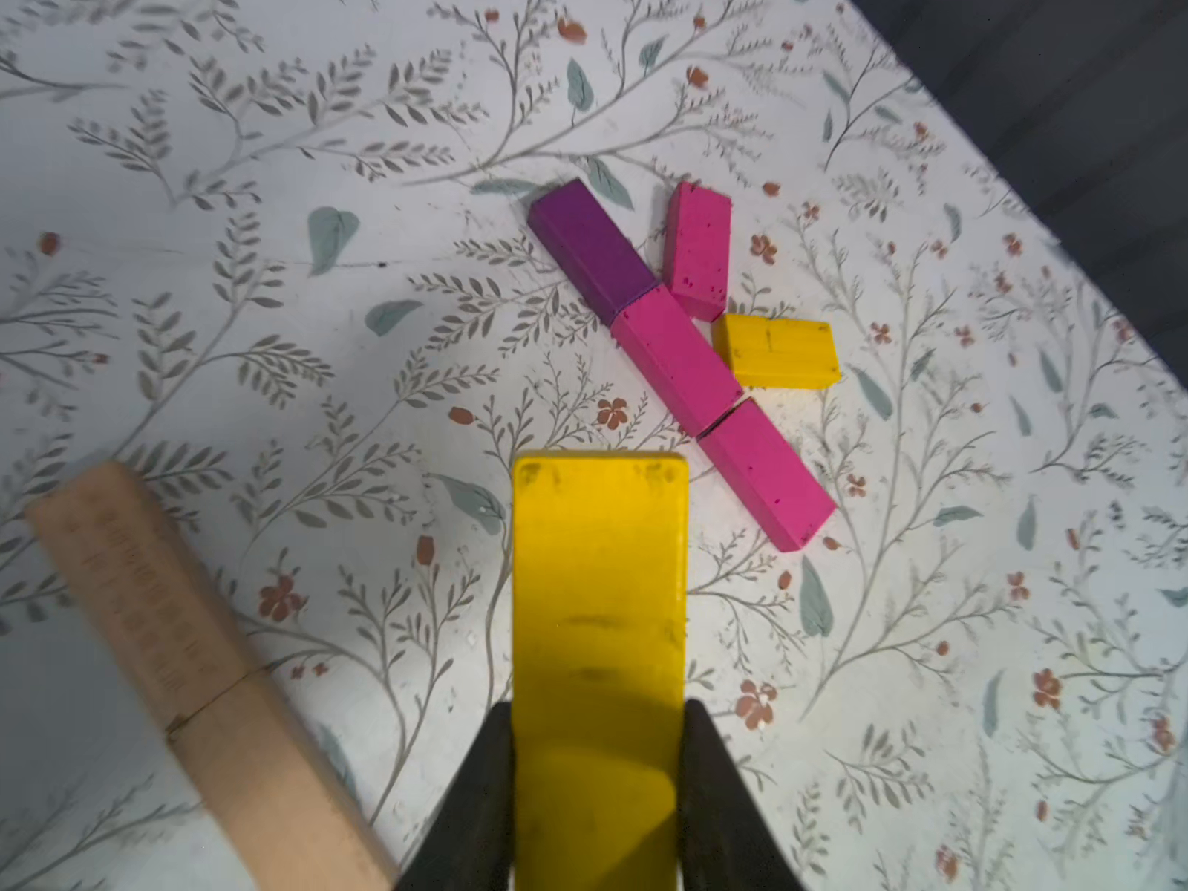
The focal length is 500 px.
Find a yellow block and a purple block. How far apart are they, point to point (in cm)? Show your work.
Yellow block: at (600, 506), depth ≈ 7.9 cm
Purple block: at (600, 261), depth ≈ 21.5 cm
Gap in the image plane ≈ 8.2 cm
Depth gap = 21.5 - 7.9 = 13.6 cm
Total distance = sqrt(gap in the image plane^2 + depth gap^2) = sqrt(8.2^2 + 13.6^2) = 15.9 cm
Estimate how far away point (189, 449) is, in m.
0.168
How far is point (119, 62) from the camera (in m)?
0.193
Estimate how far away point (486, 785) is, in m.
0.072
